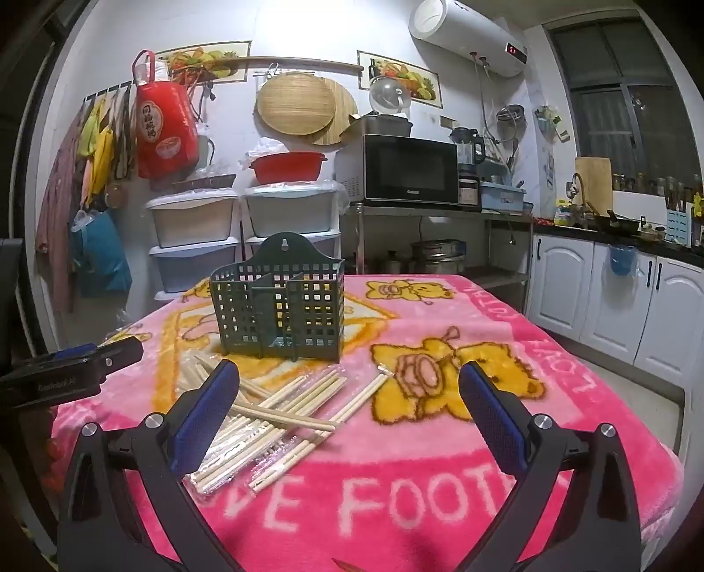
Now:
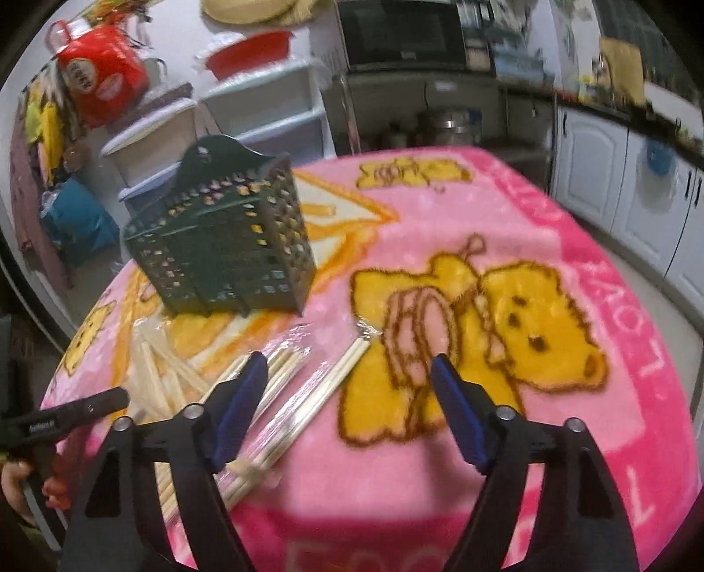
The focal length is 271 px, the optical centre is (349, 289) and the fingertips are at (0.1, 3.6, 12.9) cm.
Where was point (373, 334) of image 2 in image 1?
[389, 374]
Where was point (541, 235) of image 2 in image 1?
[499, 327]
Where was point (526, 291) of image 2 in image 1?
[486, 356]
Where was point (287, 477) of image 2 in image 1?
[341, 439]
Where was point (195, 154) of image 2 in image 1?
[276, 242]
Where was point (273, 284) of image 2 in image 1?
[324, 339]
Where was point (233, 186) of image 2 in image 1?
[300, 272]
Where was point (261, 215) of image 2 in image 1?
[333, 291]
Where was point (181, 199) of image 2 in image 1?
[254, 270]
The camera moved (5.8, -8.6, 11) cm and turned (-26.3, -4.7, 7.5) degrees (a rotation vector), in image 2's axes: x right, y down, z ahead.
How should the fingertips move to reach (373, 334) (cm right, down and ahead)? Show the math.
Same point in image 1: (389, 374)
Lens distortion: small
Corrected for the turn = (389, 374) rotated by (26.3, 4.7, -7.5) degrees = (413, 240)
Shift in y = 240 - 334 = -94 px
Pixels from centre = 240 - 289 = -49 px
Depth = (focal length · move down - pixels from centre · move ahead) / shift = (271 · (-8.6) - (-49) · 11) / (-94) = (-2330.6 - (-539)) / (-94) = -1791.6 / (-94) = 19.1 cm
Right of the camera = (x - centre x) · depth / focal length = (373 - 349) · 19.1 / 271 = 1.7 cm
Down from the camera = (y - centre y) · depth / focal length = (334 - 289) · 19.1 / 271 = 3.2 cm
Offset = (right, down, depth) - fingertips = (1.7, 3.2, 19.1) - (0.1, 3.6, 12.9) = (1.6, -0.4, 6.2) cm
If I closed now, would that point be between the fingertips? no
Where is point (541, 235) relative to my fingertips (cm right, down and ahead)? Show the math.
Same point in image 1: (499, 327)
Lens distortion: too large to triangulate
Estimated depth ≈ 23.5 cm
Right of the camera ≈ 20.9 cm
Down from the camera ≈ -5.8 cm
Offset = (right, down, depth) - fingertips = (20.9, -5.8, 23.5) - (0.1, 3.6, 12.9) = (20.8, -9.4, 10.6) cm
If I closed now, would that point be between the fingertips? no
